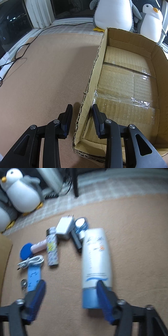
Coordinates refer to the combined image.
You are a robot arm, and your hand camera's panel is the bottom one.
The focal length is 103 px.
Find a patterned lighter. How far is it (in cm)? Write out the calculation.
Location: (52, 249)
Edges: (51, 227), (53, 266)
Size in the image = √((53 - 51)² + (266 - 227)²) = 39 px
Actual size ≈ 8.6 cm
Depth = focal length × actual size / size in the image = 103 × 8.6 / 39 = 22.7 cm
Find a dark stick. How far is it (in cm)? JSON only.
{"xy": [76, 241], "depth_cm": 20.2}
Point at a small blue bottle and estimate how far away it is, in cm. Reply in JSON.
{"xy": [82, 225], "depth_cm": 21.2}
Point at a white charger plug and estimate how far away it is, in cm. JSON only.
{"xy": [64, 227], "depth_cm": 22.0}
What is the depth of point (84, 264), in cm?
15.4
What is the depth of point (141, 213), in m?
0.182
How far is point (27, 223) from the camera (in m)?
0.358
